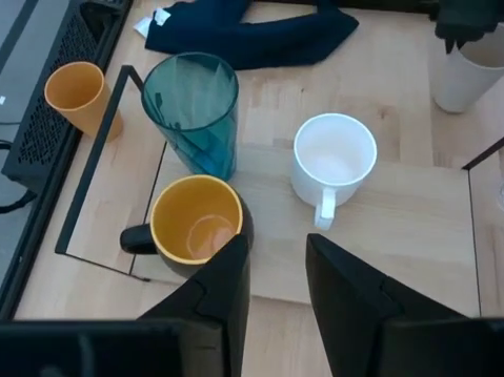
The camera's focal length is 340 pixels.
Prompt: Sideways move to line up with the handle @ (136, 242), please.
A: right: 12.1 centimeters
B: left: 12.1 centimeters
Response: B

Prompt: Looking at the gripper, is the white handled mug @ (335, 143) off to its left or its right?
A: left
B: right
Response: B

Prompt: Should the end effector go left or right so it's aligned with the dark mug @ (201, 214)?
A: left
B: right
Response: A

Prompt: which way to nudge the arm for the teal tumbler, left or right
A: right
B: left
Response: B

